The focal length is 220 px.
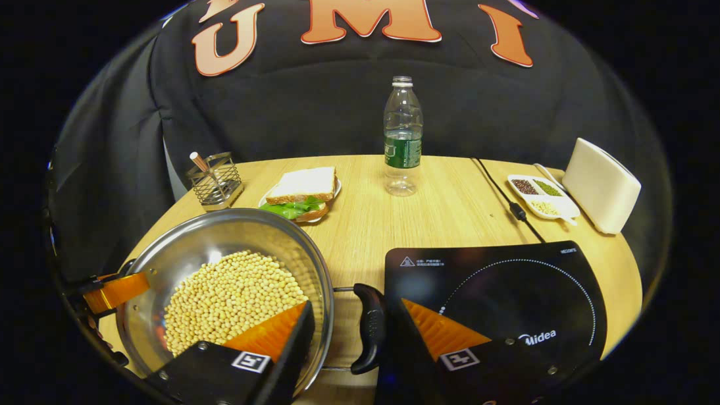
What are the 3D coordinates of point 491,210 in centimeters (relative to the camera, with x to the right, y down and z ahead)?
(21.5, 1.1, 29.5)

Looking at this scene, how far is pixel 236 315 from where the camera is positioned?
0.502ft

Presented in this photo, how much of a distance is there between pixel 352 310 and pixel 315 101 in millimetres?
516

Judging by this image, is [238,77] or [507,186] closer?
[507,186]

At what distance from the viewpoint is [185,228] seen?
19.4cm

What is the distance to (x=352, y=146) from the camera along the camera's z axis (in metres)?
0.545

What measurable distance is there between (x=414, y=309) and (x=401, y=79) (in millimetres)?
304

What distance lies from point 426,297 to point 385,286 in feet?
0.114

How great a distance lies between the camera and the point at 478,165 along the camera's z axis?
432 mm

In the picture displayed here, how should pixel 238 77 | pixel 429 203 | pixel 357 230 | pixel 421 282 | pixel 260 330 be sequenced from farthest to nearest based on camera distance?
1. pixel 238 77
2. pixel 429 203
3. pixel 357 230
4. pixel 421 282
5. pixel 260 330

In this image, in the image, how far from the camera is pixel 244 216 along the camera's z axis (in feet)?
0.687

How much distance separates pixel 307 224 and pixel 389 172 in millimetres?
160

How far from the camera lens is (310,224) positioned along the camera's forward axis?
0.973 ft

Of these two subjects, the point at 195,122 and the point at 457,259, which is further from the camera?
the point at 195,122

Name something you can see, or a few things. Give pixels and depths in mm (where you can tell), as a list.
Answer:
- pot (219,289): 177 mm
- cooktop (509,289)

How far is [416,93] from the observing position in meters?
0.432

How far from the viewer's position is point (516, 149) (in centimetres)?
46.9

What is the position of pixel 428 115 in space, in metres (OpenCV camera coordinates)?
(0.172, -0.248, 0.464)
